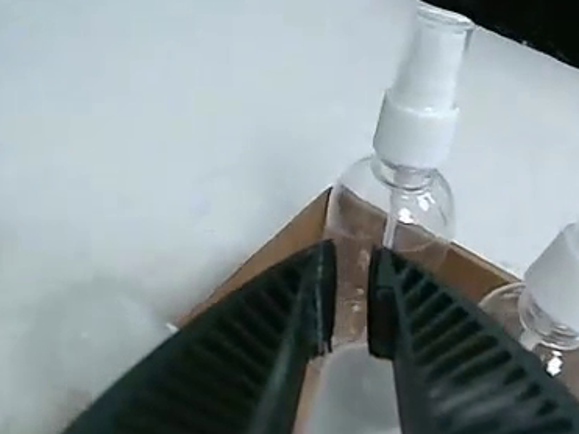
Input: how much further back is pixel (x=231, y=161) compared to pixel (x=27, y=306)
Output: Pixel (x=231, y=161) is farther by 2.3 inches.
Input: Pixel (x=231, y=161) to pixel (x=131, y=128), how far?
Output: I'd say 2.3 inches.
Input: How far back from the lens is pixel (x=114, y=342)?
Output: It's roughly 11.7 inches from the lens.
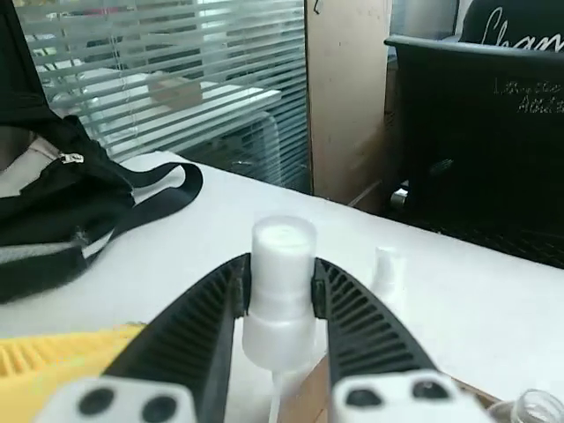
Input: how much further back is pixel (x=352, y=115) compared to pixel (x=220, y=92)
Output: Pixel (x=352, y=115) is farther by 9.4 inches.
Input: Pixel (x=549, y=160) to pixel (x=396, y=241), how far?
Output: I'd say 9.4 inches.
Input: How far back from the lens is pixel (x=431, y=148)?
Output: It's roughly 25.0 inches from the lens.
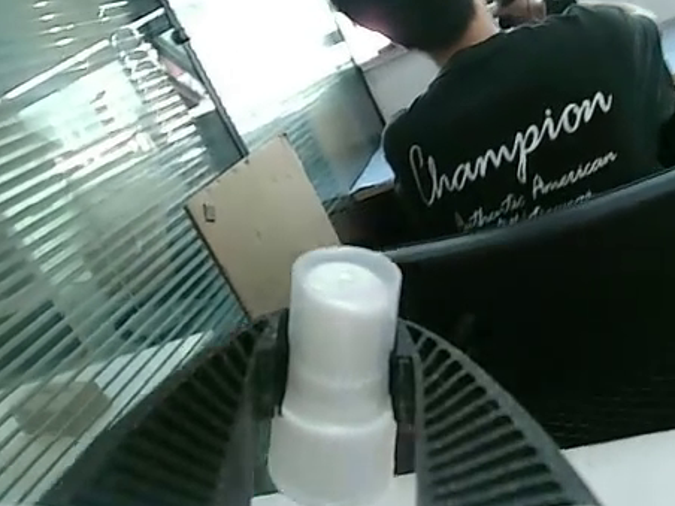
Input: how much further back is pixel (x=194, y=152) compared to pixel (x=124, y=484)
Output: Pixel (x=194, y=152) is farther by 48.7 inches.
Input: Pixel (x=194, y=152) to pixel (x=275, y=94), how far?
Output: I'd say 15.5 inches.
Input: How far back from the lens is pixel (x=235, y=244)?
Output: It's roughly 47.3 inches from the lens.
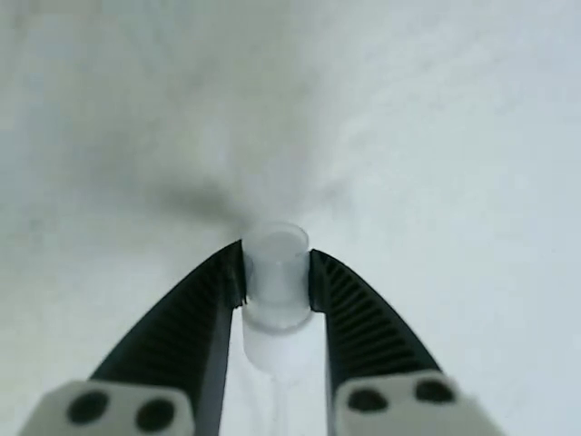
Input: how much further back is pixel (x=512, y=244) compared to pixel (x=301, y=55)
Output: Pixel (x=512, y=244) is farther by 2.9 inches.
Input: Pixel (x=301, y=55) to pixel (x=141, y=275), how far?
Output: I'd say 3.4 inches.
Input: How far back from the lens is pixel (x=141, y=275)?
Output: It's roughly 5.4 inches from the lens.
